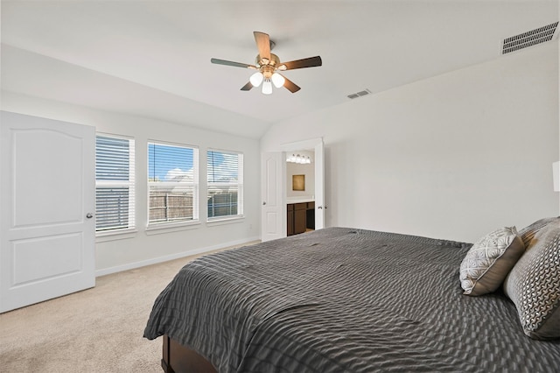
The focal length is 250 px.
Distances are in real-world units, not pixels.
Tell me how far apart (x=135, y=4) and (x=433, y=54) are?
2883 millimetres

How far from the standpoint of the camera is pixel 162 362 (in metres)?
1.69

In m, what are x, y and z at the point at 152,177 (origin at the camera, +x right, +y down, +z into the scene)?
(-2.15, -0.16, 4.21)

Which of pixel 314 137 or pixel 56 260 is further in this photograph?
pixel 314 137

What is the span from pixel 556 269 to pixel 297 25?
2312 millimetres

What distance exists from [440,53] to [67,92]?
4441mm

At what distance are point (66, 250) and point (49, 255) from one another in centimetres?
16

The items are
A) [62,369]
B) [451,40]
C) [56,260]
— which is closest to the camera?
[62,369]

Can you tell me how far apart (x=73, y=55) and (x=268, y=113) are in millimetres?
2887

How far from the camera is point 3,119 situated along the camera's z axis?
259 cm

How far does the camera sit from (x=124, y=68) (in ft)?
9.43

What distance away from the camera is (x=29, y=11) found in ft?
6.49

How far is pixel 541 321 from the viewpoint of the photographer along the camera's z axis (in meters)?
0.76

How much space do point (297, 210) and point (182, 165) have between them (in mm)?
3124

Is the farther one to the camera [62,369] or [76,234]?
[76,234]

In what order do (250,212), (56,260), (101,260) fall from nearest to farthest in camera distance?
1. (56,260)
2. (101,260)
3. (250,212)

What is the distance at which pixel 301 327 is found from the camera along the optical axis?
2.85ft

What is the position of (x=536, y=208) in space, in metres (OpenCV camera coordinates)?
(2.67, 0.23, 2.59)

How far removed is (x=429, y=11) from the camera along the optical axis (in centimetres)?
204

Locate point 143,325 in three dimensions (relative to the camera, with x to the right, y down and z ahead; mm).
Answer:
(-1261, 1285, 2307)

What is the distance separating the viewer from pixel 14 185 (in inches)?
105

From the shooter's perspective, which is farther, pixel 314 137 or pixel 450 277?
pixel 314 137

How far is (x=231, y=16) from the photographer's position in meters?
2.06
